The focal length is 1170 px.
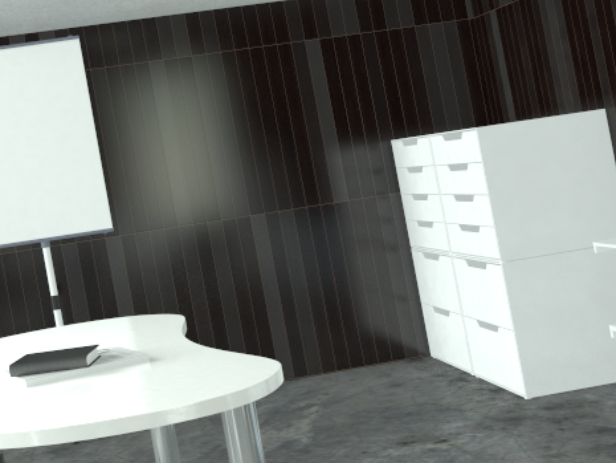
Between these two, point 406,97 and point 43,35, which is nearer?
point 43,35

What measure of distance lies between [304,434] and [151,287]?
1424 millimetres

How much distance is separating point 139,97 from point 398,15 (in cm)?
147

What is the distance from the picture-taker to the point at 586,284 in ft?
16.9

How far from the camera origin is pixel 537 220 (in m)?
5.10

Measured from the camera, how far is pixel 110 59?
601 cm

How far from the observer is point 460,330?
229 inches

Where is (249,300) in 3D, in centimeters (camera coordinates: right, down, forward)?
(-31, 36, 621)

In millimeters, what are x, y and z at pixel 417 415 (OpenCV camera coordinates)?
(461, 776, 5112)

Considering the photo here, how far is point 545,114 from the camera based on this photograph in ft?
19.0

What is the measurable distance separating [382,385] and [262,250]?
3.13 feet

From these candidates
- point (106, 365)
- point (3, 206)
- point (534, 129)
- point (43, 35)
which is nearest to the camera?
point (106, 365)

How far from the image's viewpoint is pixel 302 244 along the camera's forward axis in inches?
246

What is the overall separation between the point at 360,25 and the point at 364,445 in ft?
8.14

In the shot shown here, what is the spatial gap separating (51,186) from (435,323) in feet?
6.88

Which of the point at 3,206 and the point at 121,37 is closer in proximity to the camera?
the point at 3,206

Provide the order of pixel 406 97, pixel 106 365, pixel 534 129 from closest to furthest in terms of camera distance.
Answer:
1. pixel 106 365
2. pixel 534 129
3. pixel 406 97

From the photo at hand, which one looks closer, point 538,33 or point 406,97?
point 538,33

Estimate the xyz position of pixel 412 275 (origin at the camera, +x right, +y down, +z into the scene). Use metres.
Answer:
(0.56, 0.23, 6.39)

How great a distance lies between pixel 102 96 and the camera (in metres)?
6.01

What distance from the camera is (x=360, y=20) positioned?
6.29 meters

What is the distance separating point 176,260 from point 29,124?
3.59 feet

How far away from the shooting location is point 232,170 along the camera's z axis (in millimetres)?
6159
